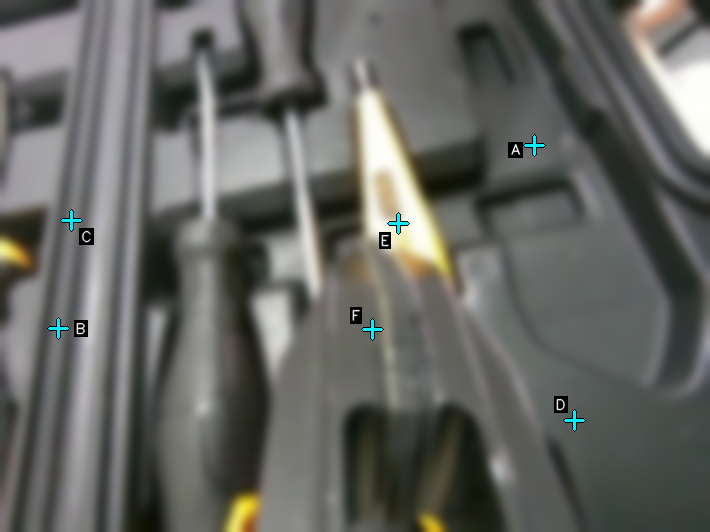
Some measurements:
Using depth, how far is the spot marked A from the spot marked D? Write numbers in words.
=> three inches
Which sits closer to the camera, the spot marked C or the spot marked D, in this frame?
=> the spot marked D
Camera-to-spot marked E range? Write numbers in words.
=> four inches
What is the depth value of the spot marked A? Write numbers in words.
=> five inches
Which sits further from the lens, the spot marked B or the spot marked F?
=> the spot marked B
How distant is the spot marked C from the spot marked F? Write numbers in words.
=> four inches
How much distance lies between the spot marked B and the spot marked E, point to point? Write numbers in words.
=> four inches
